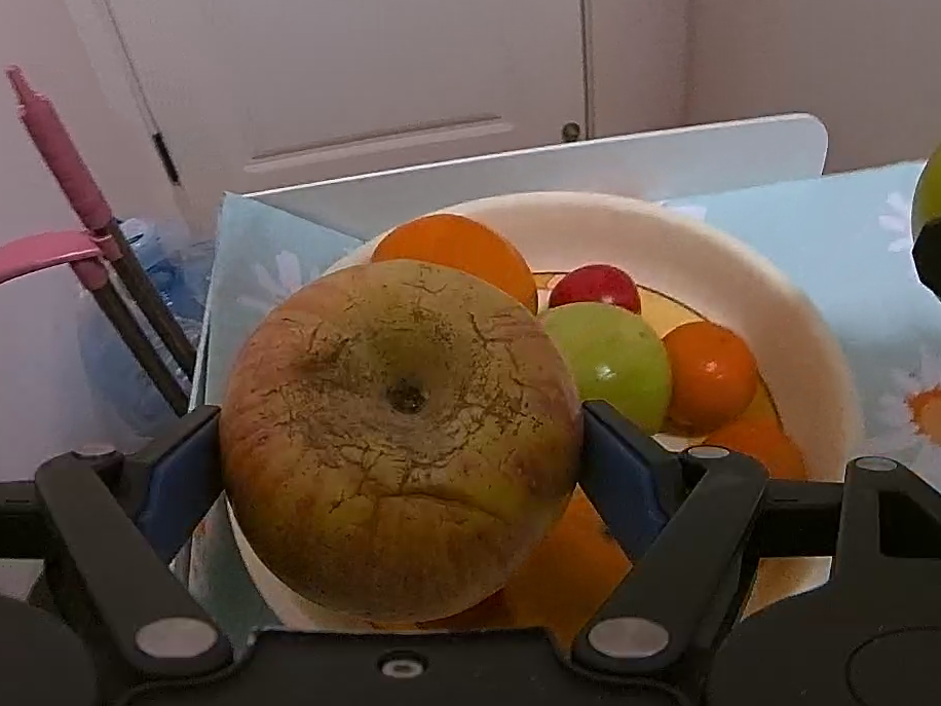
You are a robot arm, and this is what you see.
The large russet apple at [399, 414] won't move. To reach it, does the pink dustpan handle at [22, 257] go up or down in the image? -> down
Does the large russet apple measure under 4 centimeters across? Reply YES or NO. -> NO.
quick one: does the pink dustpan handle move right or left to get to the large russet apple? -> right
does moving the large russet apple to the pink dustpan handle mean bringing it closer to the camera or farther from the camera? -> farther
